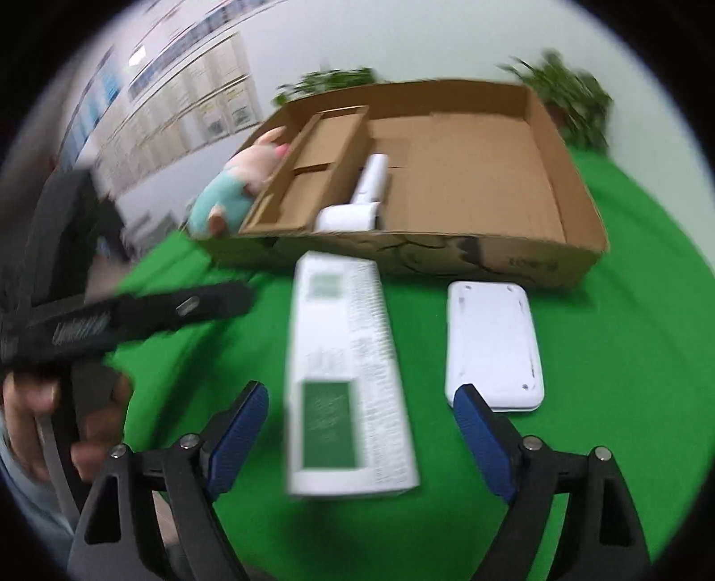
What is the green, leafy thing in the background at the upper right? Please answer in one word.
Plant
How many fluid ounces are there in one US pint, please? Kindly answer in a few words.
16 US fluid ounces
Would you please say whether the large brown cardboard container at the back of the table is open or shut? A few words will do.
Open at the top
For my depth test, please say which of the flat white case at column 491, row 344 and the spot at column 321, row 469 is the farther object.
the flat white case at column 491, row 344
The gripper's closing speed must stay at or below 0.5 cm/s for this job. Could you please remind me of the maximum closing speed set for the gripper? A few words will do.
0.5 cm/s
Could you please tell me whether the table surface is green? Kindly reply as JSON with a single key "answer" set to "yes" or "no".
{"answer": "yes"}
